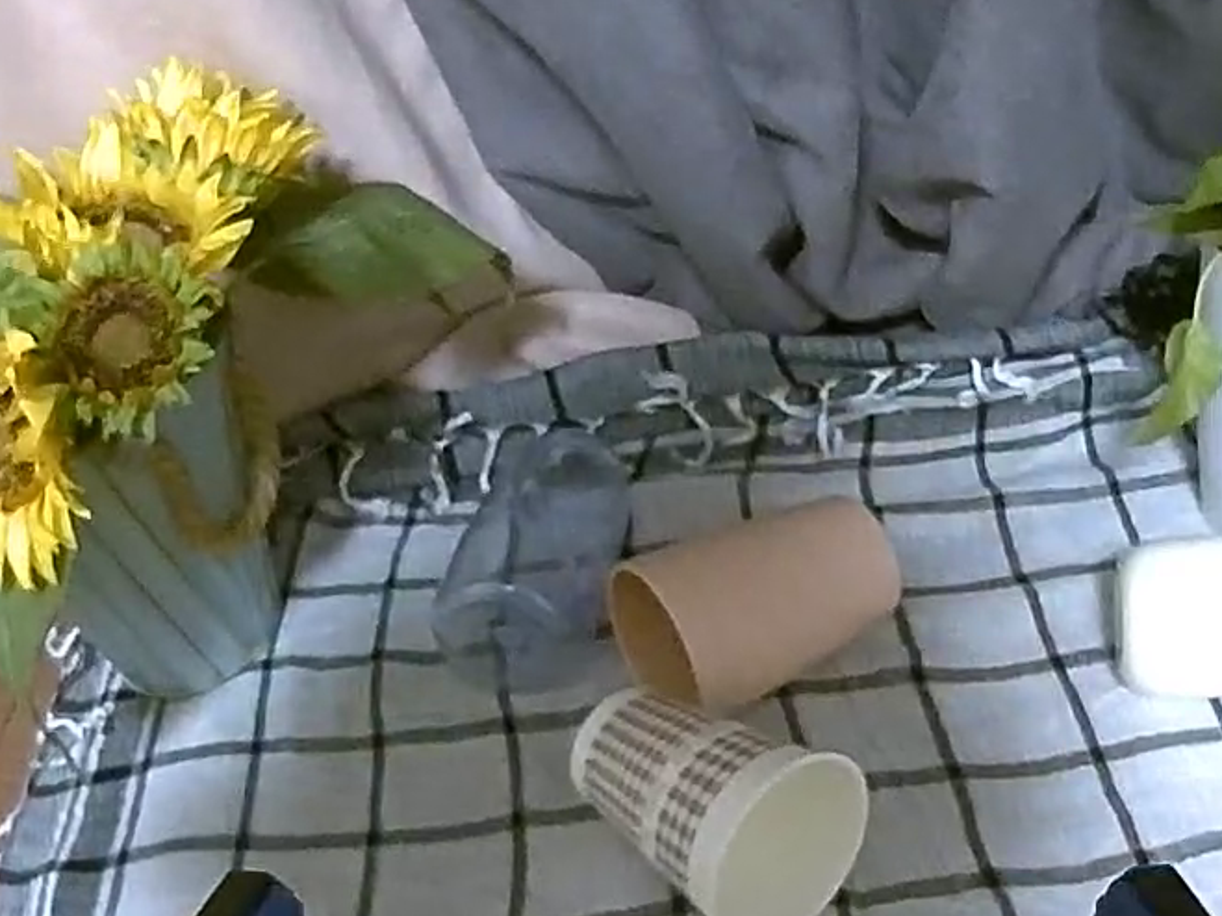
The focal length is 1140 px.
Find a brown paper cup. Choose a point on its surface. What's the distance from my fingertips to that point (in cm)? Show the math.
Where the fingertips would meet: pixel (703, 881), depth ≈ 12.9 cm
Brown paper cup: pixel (716, 618), depth ≈ 43.6 cm
Forward = object depth - fingertip depth = 43.6 - 12.9 = 30.7 cm
Right of the fingertips ≈ 0.8 cm
Down from the fingertips ≈ -1.7 cm
Total distance = sqrt(forward^2 + right^2 + down^2) = sqrt(30.7^2 + 0.8^2 + (-1.7)^2) = 30.8 cm
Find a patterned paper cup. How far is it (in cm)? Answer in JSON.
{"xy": [757, 827], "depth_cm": 35.9}
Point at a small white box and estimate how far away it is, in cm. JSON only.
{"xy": [1200, 610], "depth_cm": 41.8}
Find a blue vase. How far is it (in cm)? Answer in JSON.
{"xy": [180, 610], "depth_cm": 48.8}
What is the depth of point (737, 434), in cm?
60.8
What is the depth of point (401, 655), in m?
0.528
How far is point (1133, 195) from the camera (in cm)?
59.0
